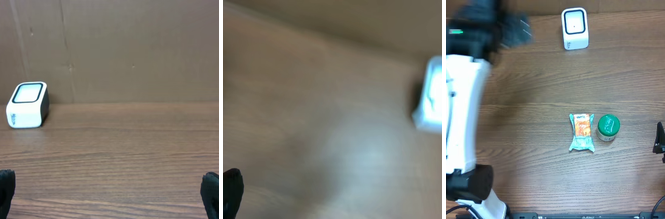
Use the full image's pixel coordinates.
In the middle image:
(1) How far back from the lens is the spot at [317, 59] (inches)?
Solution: Depth: 19.1 in.
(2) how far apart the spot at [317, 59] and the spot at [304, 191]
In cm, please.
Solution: Approximately 30.1 cm.
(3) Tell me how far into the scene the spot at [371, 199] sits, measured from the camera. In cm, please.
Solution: Depth: 40.1 cm.
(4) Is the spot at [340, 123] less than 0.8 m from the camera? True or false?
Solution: True
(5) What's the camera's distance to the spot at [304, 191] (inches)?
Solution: Looks like 15.8 in.
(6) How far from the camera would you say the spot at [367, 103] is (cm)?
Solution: That's 45.9 cm.
